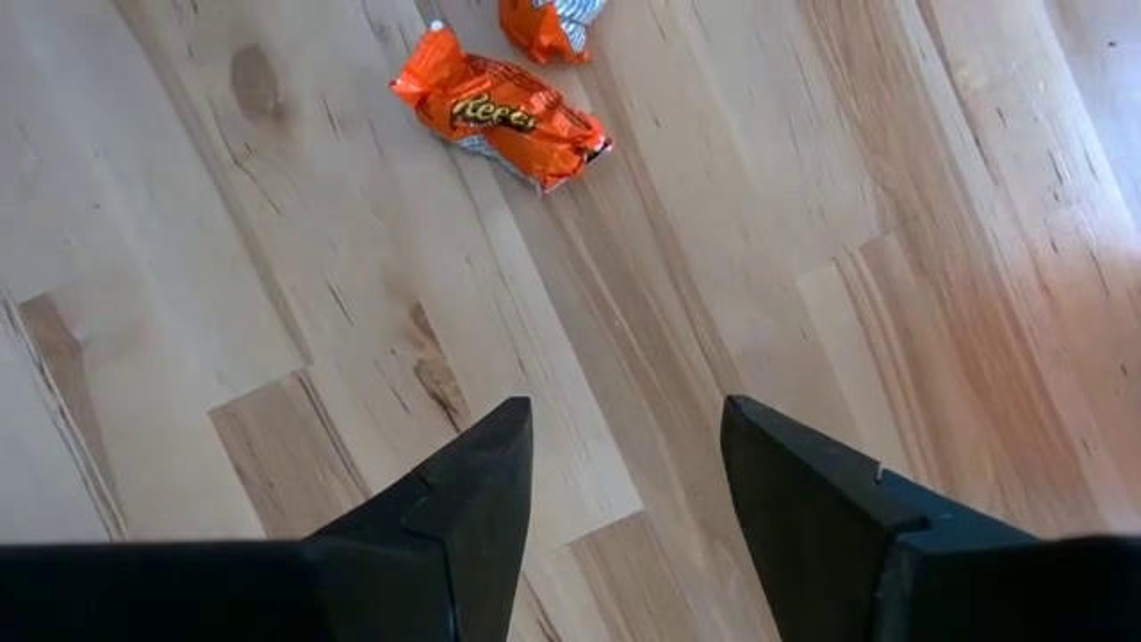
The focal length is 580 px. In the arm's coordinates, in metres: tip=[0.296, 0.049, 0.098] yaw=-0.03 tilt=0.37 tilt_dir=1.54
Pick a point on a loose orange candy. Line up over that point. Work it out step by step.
Loose orange candy: at (503, 122)
Spot straight below the gripper: (610, 372)
Error right in the picture ≈ -0.039 m
Error up in the picture ≈ 0.086 m
Picture right, in the arm's axes = (cos(yaw), sin(yaw)) = (cos(-0.03), sin(-0.03)) = (1.000, -0.030)
Picture up, in the arm's axes = (-sin(yaw), cos(yaw)) = (0.030, 1.000)
Move = error right × picture right + error up × picture up = -0.039 × (1.000, -0.030) + 0.086 × (0.030, 1.000) = (-0.036, 0.087) m
Target = tip + move = (0.296, 0.049) + (-0.036, 0.087) = (0.260, 0.136) m
Length of the move = √((-0.036)² + 0.087²) = 0.094 m
Already lined up (within 0.02 m)? 0.094 ≥ 0.02, so no
